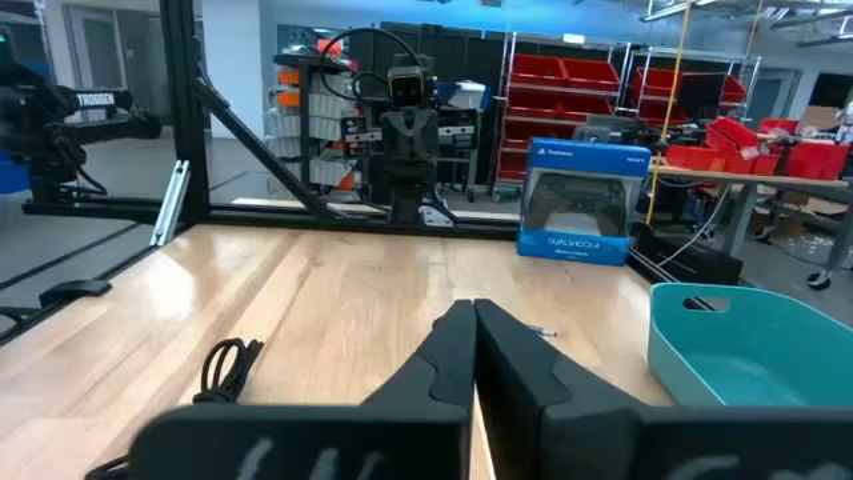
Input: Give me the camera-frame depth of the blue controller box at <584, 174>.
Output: Roughly 63.5 centimetres.
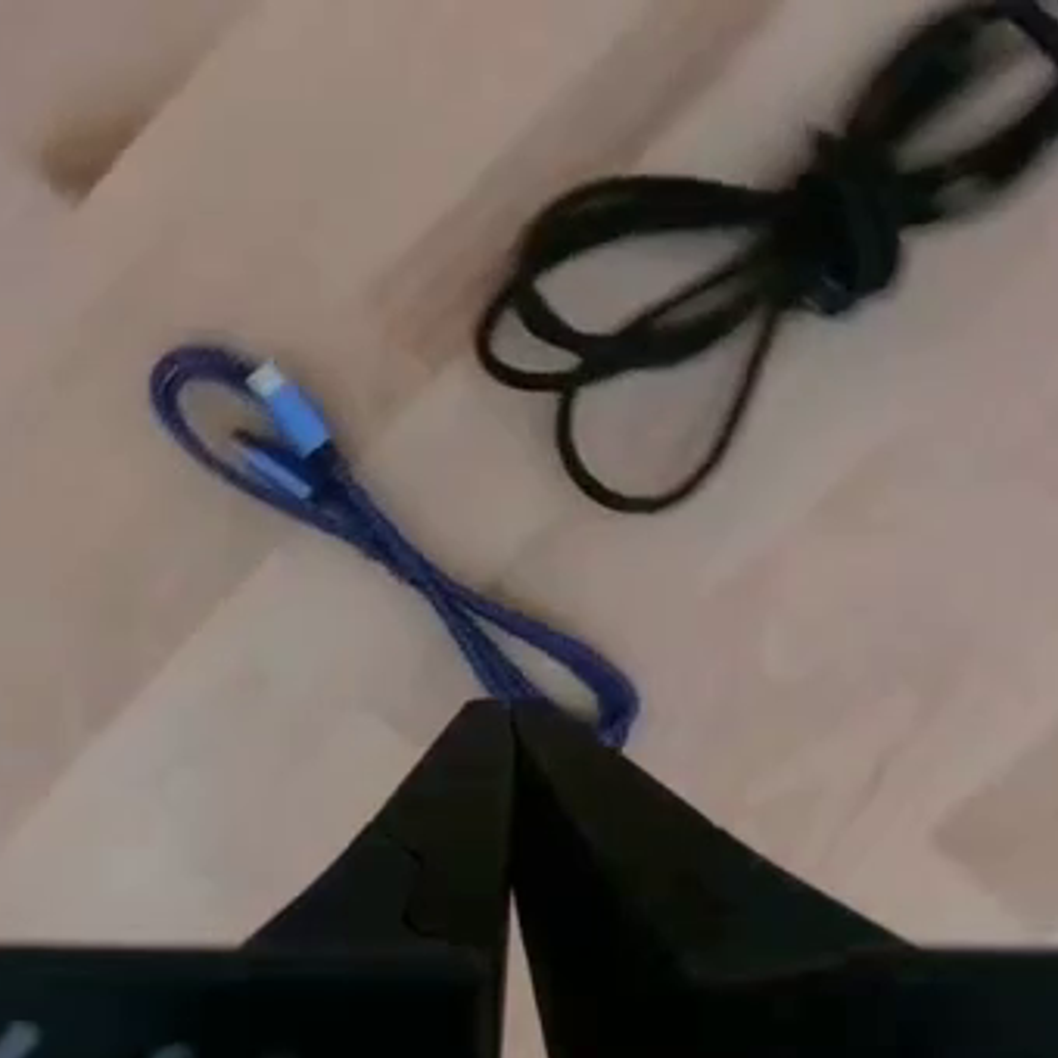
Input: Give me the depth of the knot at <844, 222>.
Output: Roughly 22.6 centimetres.
